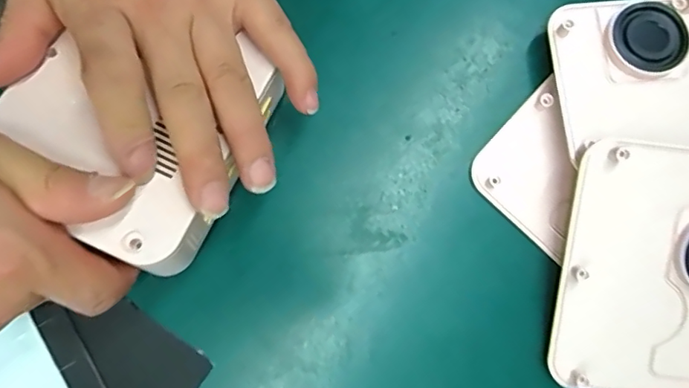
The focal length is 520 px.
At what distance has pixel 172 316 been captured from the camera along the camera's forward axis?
26.8cm

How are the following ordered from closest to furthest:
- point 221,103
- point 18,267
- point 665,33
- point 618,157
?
point 18,267 < point 221,103 < point 618,157 < point 665,33

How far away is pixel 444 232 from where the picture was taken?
0.281m

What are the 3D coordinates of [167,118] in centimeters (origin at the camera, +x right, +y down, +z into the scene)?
(-7.2, -3.1, 21.1)

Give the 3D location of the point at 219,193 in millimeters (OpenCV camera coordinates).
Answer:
(-51, 0, 214)

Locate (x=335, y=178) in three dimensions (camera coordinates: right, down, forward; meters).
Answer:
(-0.005, -0.008, 0.282)

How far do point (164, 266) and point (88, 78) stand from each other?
94 mm

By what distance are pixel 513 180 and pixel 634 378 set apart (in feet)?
0.377

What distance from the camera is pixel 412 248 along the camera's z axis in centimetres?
28.0

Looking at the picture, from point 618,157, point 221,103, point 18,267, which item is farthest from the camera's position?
point 618,157

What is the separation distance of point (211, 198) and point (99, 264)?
2.22 inches

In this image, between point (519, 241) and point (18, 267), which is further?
point (519, 241)

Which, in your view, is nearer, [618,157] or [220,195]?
[220,195]

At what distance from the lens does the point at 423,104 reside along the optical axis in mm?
290

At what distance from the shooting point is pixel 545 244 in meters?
0.281

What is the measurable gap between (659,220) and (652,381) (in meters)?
0.082

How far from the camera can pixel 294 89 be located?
0.779 feet

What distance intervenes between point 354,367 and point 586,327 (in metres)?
0.118

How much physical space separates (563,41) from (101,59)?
8.83 inches

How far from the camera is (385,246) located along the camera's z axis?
279mm

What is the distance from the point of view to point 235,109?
219 mm

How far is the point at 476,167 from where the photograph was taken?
0.930 ft

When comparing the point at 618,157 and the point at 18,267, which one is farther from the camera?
the point at 618,157
